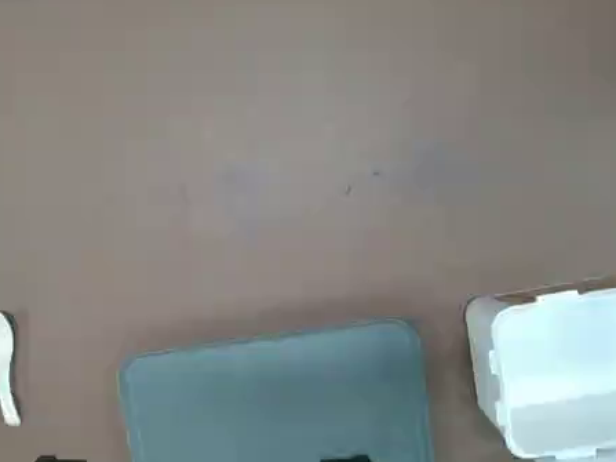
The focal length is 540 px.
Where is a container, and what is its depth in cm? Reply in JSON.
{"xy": [233, 424], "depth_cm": 63.0}
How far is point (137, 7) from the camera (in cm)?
57.9
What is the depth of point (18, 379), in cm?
65.5
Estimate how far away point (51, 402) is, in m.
0.66
